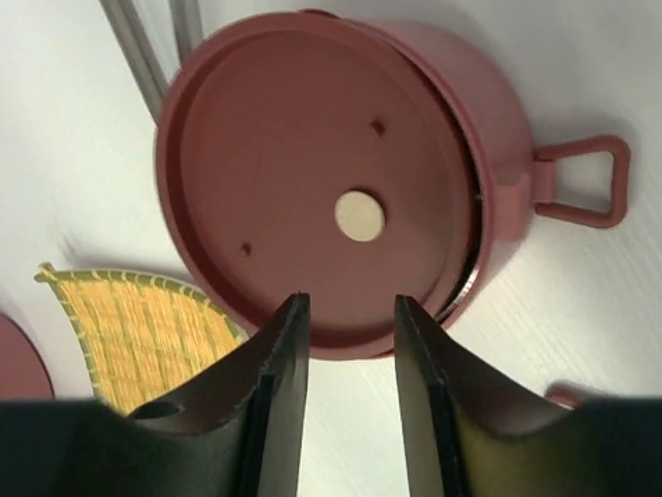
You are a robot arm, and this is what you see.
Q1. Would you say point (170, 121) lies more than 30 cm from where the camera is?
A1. No

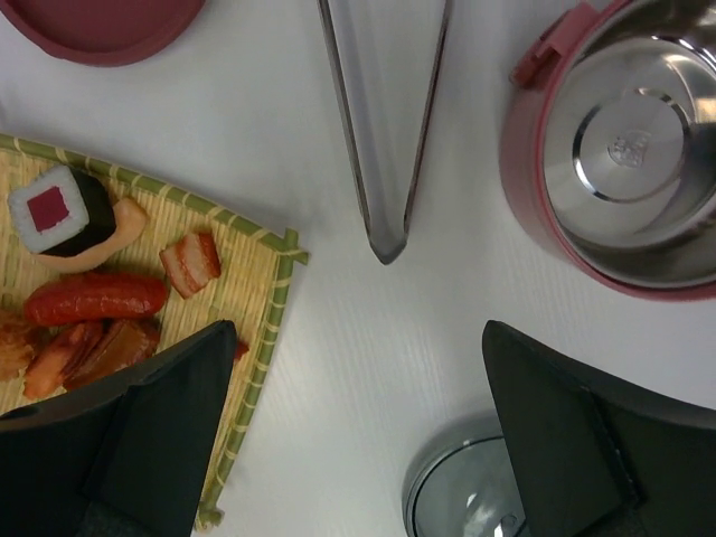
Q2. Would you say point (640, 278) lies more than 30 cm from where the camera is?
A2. No

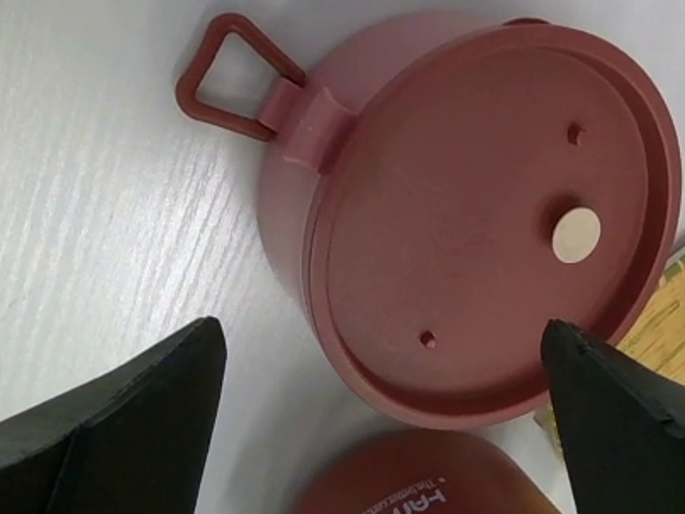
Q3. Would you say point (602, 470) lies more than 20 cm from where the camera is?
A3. No

